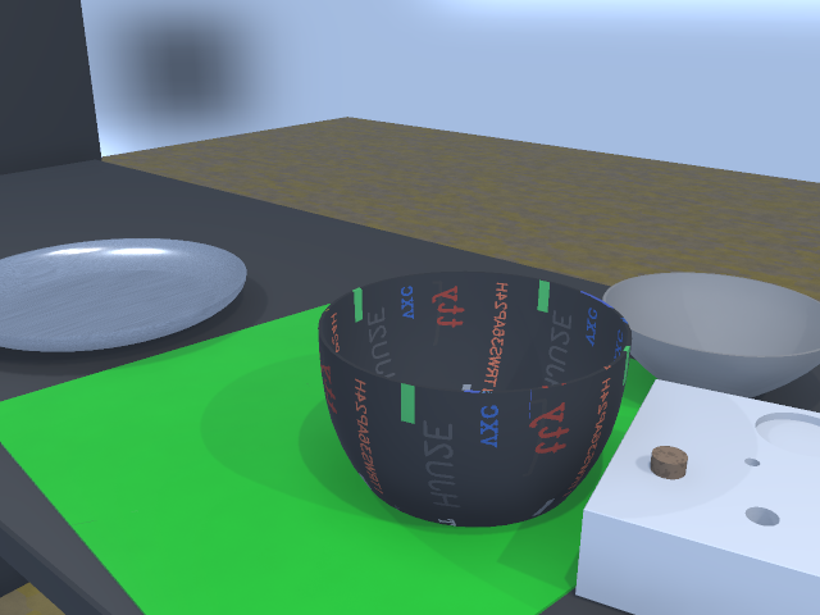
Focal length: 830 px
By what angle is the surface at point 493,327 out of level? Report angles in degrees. 82°
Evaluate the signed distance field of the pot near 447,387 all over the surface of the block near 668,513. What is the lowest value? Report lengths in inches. 0.3 inches
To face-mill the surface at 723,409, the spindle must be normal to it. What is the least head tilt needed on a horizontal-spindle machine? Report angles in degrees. 90°
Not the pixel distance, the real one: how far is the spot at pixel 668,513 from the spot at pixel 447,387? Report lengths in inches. 8.7 inches
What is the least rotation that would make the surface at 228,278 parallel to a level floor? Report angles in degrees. 33°
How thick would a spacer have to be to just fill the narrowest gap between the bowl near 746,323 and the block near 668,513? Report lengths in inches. 1.3 inches
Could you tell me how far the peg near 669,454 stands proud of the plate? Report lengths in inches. 0.3 inches
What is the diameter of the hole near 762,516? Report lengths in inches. 0.6 inches
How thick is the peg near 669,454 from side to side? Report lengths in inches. 0.7 inches
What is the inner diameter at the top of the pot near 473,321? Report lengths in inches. 7.0 inches
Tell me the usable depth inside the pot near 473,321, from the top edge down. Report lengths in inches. 3.5 inches
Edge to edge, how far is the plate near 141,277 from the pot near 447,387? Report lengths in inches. 7.7 inches
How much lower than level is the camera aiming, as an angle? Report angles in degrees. 22°
